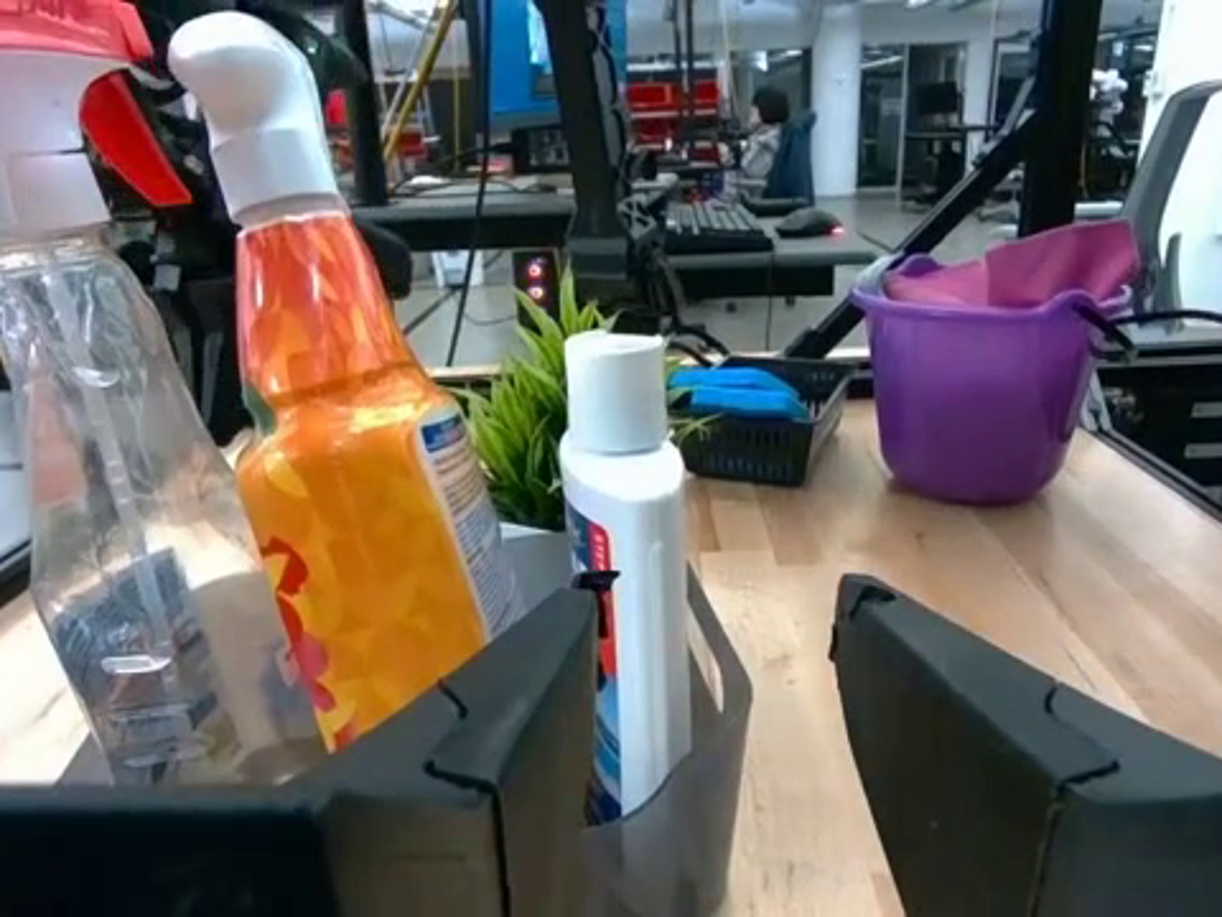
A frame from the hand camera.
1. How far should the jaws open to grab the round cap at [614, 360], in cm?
My estimate is 2.5 cm.
